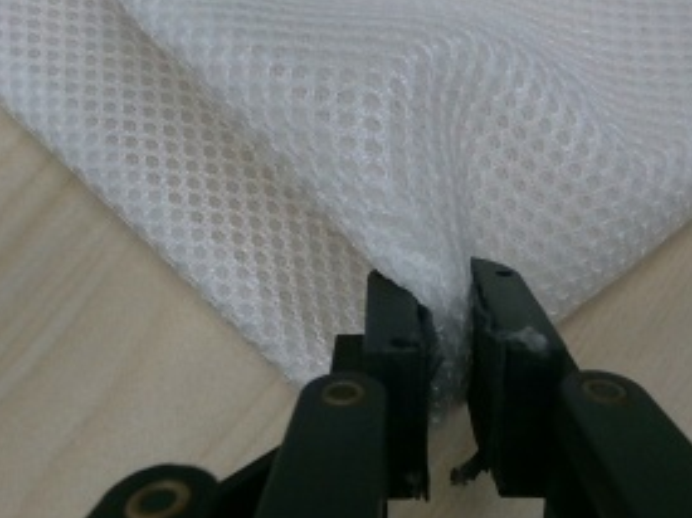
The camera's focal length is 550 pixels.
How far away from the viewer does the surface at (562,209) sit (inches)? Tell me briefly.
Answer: The scene depth at the surface at (562,209) is 4.0 inches.
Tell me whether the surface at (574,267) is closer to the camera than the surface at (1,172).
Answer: yes
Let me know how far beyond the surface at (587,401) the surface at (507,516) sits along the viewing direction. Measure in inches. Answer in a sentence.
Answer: From the viewpoint, the surface at (507,516) is farther than the surface at (587,401) by approximately 1.9 inches.
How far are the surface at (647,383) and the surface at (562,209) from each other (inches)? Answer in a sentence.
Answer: The 3D distance between the surface at (647,383) and the surface at (562,209) comes to 1.9 inches.
